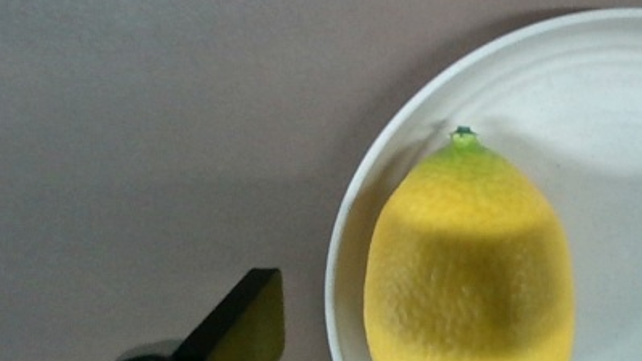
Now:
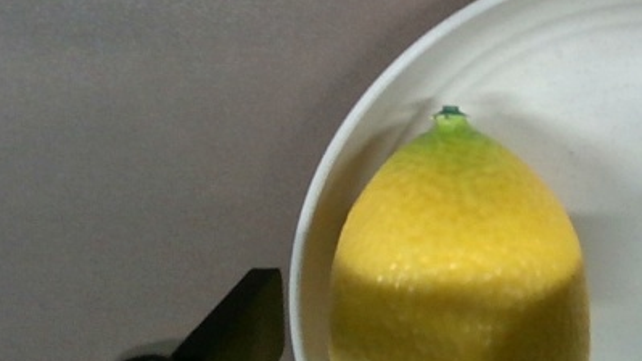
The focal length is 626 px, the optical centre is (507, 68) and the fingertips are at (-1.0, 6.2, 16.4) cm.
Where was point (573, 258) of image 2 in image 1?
[562, 251]
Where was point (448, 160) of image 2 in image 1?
[464, 170]
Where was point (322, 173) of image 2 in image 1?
[358, 180]
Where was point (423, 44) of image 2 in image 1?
[442, 78]
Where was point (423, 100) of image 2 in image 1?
[439, 121]
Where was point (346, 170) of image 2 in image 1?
[377, 177]
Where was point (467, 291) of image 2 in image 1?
[481, 274]
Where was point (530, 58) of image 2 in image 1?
[526, 88]
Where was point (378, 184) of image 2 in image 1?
[408, 189]
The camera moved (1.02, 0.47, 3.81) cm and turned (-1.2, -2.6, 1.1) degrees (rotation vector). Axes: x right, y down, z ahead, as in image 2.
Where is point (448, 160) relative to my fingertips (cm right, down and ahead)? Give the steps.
Match in image 1: (464, 170)
Lens distortion: small
Corrected for the turn = (464, 170) rotated by (1.2, 2.6, -1.1) degrees = (494, 157)
Parallax in x = 494 - 448 = 46 px
Pixels from centre = 494 - 507 = -13 px
Depth = (focal length · move right - pixels from centre · move ahead) / parallax = (626 · 1.02 - (-13) · 3.81) / 46 = (638.52 - (-49.53)) / 46 = 688.05 / 46 = 15.0 cm
Right of the camera = (x - centre x) · depth / focal length = (448 - 507) · 15.0 / 626 = -1.4 cm
Down from the camera = (y - centre y) · depth / focal length = (160 - 68) · 15.0 / 626 = 2.2 cm
From the fingertips = (right, down, depth) - fingertips = (-1.4, 2.2, 15.0) - (-1.0, 6.2, 16.4) = (-0.4, -4.0, -1.4) cm
Between the fingers? no
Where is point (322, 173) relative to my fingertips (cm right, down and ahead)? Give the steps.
Match in image 1: (358, 180)
Lens distortion: small
Corrected for the turn = (358, 180) rotated by (1.2, 2.6, -1.1) degrees = (390, 168)
Parallax in x = 390 - 322 = 68 px
Pixels from centre = 390 - 507 = -117 px
Depth = (focal length · move right - pixels from centre · move ahead) / parallax = (626 · 1.02 - (-117) · 3.81) / 68 = (638.52 - (-445.77)) / 68 = 1084.29 / 68 = 15.9 cm
Right of the camera = (x - centre x) · depth / focal length = (322 - 507) · 15.9 / 626 = -4.7 cm
Down from the camera = (y - centre y) · depth / focal length = (173 - 68) · 15.9 / 626 = 2.7 cm
From the fingertips = (right, down, depth) - fingertips = (-4.7, 2.7, 15.9) - (-1.0, 6.2, 16.4) = (-3.7, -3.5, -0.5) cm
Between the fingers? no
